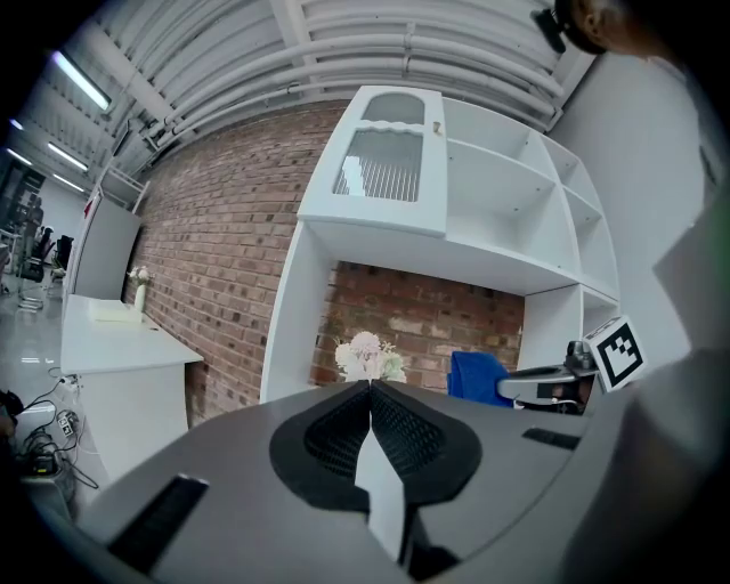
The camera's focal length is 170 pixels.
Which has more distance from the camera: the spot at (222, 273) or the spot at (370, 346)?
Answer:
spot at (222, 273)
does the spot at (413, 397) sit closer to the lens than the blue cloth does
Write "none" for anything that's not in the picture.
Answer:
yes
